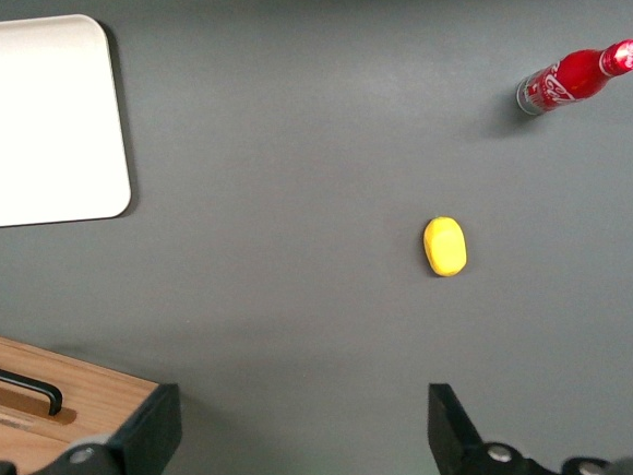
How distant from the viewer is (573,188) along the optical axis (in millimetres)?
568

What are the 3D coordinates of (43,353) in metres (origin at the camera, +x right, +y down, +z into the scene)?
(-0.404, 0.171, 0.621)

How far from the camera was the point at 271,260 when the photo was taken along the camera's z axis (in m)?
0.60

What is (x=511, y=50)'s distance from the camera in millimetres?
548

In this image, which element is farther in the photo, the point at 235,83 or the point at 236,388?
the point at 236,388

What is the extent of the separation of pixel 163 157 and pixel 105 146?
8.1 cm

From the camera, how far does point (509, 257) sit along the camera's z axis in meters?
0.58

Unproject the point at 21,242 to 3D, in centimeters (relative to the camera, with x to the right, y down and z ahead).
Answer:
(-42.5, 0.8, 61.0)

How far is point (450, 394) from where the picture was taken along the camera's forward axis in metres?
0.12

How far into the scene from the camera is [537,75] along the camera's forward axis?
1.643ft

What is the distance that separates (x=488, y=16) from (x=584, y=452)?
2.124 feet

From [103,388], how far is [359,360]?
1.186 ft

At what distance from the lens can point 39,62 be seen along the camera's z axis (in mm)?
573

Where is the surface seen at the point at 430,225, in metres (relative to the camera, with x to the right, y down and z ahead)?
(0.154, -0.016, 0.564)

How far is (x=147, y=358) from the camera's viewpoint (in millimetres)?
626

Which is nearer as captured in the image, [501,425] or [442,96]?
[442,96]

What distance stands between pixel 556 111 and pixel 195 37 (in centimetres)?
48.9

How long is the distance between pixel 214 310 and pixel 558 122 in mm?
543

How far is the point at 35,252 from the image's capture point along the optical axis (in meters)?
0.61

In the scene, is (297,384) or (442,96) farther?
(297,384)

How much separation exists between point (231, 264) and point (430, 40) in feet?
1.32
